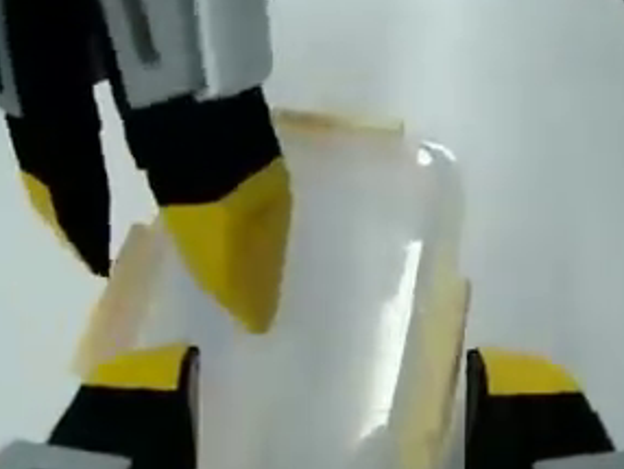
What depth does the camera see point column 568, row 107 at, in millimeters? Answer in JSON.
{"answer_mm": 237}
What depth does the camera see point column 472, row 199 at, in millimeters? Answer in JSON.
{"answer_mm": 226}
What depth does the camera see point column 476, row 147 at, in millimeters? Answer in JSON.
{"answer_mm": 239}
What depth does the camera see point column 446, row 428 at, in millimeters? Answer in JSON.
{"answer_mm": 177}
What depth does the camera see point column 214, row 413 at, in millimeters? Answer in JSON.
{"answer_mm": 201}
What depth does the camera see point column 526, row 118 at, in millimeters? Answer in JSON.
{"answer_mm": 240}
